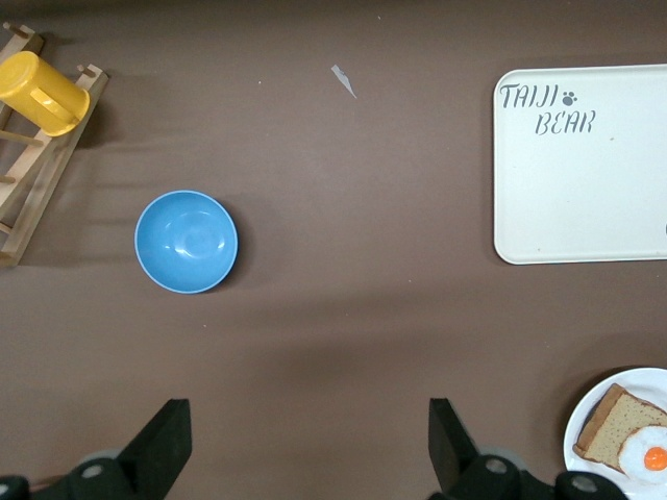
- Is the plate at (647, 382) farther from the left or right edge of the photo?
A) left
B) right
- A
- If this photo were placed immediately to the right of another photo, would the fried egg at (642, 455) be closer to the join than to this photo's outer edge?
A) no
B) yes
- A
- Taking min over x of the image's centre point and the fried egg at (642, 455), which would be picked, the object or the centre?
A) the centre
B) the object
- A
